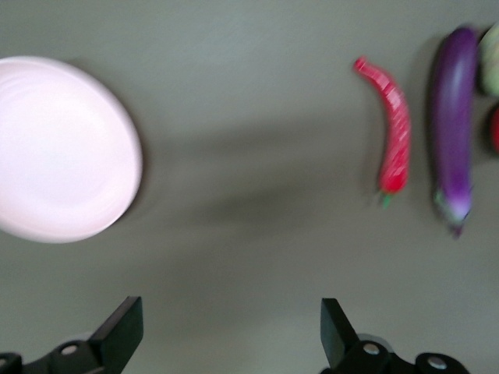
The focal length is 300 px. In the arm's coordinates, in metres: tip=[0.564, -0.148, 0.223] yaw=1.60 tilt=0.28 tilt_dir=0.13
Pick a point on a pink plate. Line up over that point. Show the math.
Pink plate: at (72, 156)
Where the gripper would land: (237, 177)
Gap right in the image ≈ -0.186 m
Gap up in the image ≈ 0.036 m
Image right, in the arm's axes = (cos(yaw), sin(yaw)) = (cos(1.60), sin(1.60)) = (-0.029, 1.000)
Image up, in the arm's axes = (-sin(yaw), cos(yaw)) = (-1.000, -0.029)
Move = gap right * image right + gap up * image up = -0.186 * (-0.029, 1.000) + 0.036 * (-1.000, -0.029) = (-0.031, -0.187) m
Target = tip + move = (0.564, -0.148) + (-0.031, -0.187) = (0.533, -0.335) m
Length of the move = sqrt((-0.031)^2 + (-0.187)^2) = 0.190 m
Lined up to begin with (within 0.02 m)? 0.190 >= 0.02, so no
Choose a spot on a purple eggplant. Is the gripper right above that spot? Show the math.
Purple eggplant: at (453, 85)
Where the gripper would land: (237, 177)
Gap right in the image ≈ 0.232 m
Gap up in the image ≈ 0.102 m
Image right, in the arm's axes = (cos(yaw), sin(yaw)) = (cos(1.60), sin(1.60)) = (-0.029, 1.000)
Image up, in the arm's axes = (-sin(yaw), cos(yaw)) = (-1.000, -0.029)
Move = gap right * image right + gap up * image up = 0.232 * (-0.029, 1.000) + 0.102 * (-1.000, -0.029) = (-0.109, 0.229) m
Target = tip + move = (0.564, -0.148) + (-0.109, 0.229) = (0.455, 0.081) m
Length of the move = sqrt((-0.109)^2 + 0.229^2) = 0.254 m
Lined up (within 0.02 m)? 0.254 >= 0.02, so no
